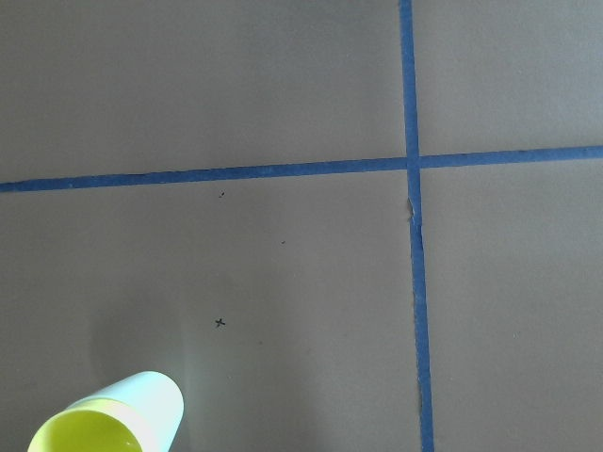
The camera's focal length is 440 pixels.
Pixel column 278, row 21 is farther from the camera than pixel column 71, row 421 by nine centimetres.
Pixel column 473, row 146 has a depth from the camera of thirty-five centimetres.
The distance between the lens and pixel column 245, row 230 is thirty-six centimetres.
Measured from the camera, pixel column 346, row 269 is thirty-six centimetres away.
Seen from the camera, pixel column 211, row 214 lies at a depth of thirty-six centimetres.
